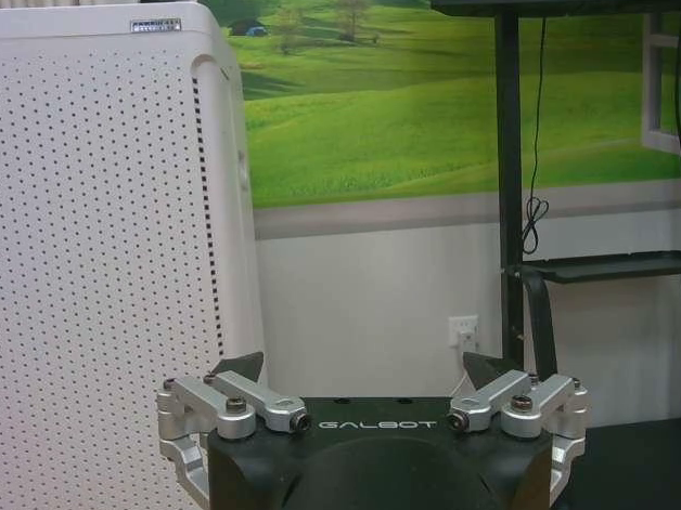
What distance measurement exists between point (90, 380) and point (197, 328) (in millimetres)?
186

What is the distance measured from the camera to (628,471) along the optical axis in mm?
1011

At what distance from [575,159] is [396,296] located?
2.044 feet

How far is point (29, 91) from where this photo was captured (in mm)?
606

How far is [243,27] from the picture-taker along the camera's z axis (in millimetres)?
1115

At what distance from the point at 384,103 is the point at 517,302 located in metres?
0.625

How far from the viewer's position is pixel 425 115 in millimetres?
1152

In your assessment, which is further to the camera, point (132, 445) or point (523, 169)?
point (523, 169)

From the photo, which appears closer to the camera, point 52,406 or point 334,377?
point 52,406

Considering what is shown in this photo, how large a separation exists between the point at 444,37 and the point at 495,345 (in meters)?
0.863

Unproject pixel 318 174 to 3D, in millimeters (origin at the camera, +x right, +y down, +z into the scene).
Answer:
(-60, -217, 1159)

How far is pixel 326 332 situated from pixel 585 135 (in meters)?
0.900

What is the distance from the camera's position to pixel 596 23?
1.129 m

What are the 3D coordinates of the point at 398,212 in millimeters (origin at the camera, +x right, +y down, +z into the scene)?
(160, -117, 1176)

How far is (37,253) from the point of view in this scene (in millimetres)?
629

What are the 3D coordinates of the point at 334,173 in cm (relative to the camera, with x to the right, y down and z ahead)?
(-1.6, -22.1, 116.0)

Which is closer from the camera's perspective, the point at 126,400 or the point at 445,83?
the point at 126,400

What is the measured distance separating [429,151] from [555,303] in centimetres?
56.6

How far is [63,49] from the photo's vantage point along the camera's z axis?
0.603 meters

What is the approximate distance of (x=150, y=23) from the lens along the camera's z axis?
0.605 metres

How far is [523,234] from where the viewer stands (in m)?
1.101
